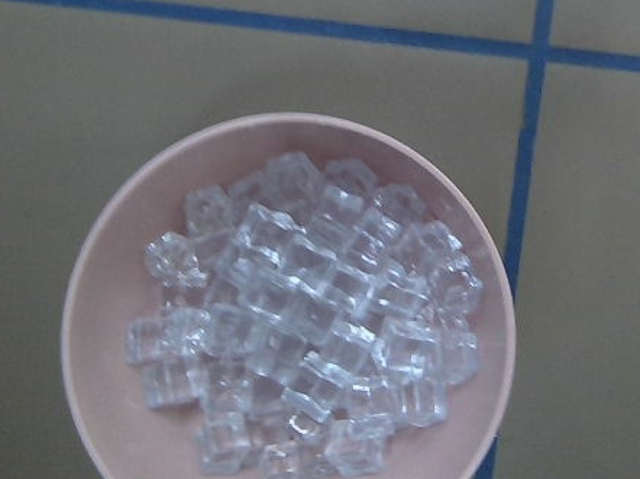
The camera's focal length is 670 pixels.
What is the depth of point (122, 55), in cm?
40.3
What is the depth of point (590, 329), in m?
0.386
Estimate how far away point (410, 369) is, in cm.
33.0
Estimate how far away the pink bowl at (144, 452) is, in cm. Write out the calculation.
Actual size ≈ 19.9 cm
Edge pixels: (64, 316), (513, 316)
Apparent size = 513 - 64 = 449 px
Depth = focal length · actual size / apparent size = 670 · 19.9 / 449 = 29.7 cm
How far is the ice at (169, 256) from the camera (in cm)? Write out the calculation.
Actual size ≈ 2.8 cm
Edge pixels: (159, 237), (184, 285)
Apparent size = √((184 - 159)² + (285 - 237)²) = 54 px
Depth = focal length · actual size / apparent size = 670 · 2.8 / 54 = 34.7 cm
